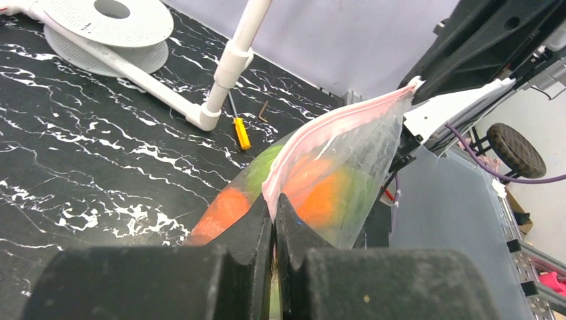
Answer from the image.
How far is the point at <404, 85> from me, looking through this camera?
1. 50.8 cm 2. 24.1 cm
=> 2. 24.1 cm
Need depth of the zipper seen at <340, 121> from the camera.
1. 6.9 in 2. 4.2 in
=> 1. 6.9 in
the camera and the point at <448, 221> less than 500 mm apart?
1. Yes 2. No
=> 2. No
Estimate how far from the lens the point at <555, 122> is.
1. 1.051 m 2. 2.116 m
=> 2. 2.116 m
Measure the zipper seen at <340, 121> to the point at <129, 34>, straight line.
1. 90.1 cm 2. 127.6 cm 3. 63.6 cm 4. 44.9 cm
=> 4. 44.9 cm
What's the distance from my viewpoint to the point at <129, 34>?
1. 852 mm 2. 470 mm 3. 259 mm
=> 2. 470 mm
